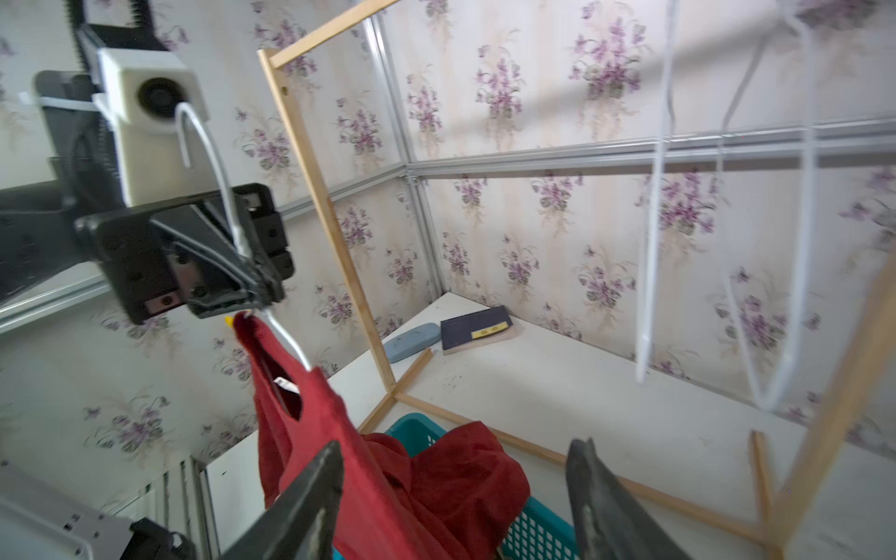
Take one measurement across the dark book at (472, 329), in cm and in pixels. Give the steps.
True size ≈ 18.3 cm
Endpoints: (441, 338), (511, 320)
Size in the image = √((511 - 441)² + (338 - 320)²) = 72 px
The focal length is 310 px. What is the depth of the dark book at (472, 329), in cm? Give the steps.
Distance from the camera = focal length × true size / size in the image = 310 × 18.3 / 72 = 78.8 cm
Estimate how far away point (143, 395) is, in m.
0.618
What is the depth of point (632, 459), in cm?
47.5
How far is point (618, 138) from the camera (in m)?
0.523
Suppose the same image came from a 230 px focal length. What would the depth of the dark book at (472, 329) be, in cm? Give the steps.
Distance from the camera = focal length × true size / size in the image = 230 × 18.3 / 72 = 58.5 cm
